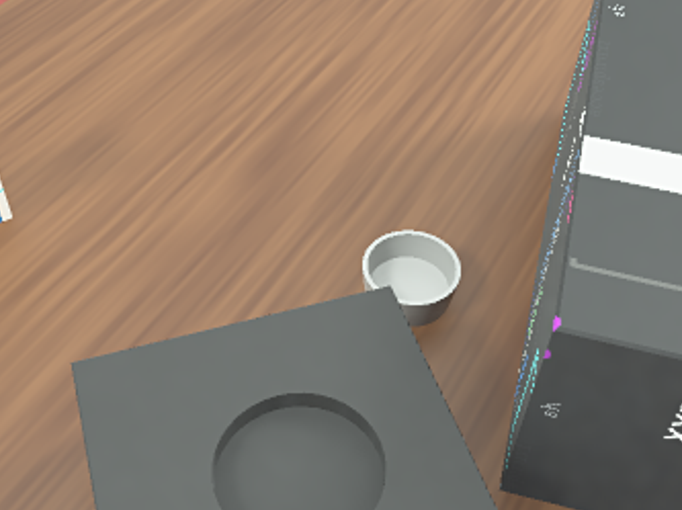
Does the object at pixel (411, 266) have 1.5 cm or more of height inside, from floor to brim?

No

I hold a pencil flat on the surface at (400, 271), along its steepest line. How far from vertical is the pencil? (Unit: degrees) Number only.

90

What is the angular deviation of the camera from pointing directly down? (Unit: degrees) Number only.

42

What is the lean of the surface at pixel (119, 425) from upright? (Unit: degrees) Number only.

90

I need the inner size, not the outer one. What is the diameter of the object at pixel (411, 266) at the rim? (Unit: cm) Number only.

2.8

